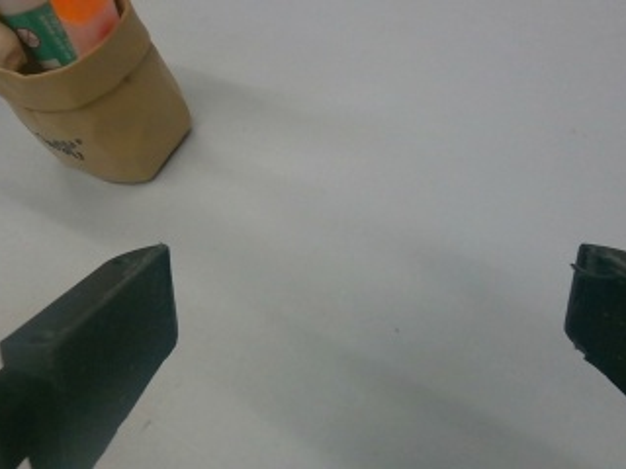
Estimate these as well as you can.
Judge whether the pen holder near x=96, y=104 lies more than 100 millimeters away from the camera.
Yes.
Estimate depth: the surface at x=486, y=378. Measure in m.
Estimated at 0.160 meters.
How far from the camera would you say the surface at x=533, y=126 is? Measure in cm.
Around 21.7 centimeters.
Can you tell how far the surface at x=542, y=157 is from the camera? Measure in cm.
Somewhere near 20.6 centimeters.
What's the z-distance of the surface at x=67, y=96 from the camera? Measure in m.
The surface at x=67, y=96 sits about 0.184 meters away.
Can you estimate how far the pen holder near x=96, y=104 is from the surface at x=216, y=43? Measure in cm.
Just about 13.1 centimeters.
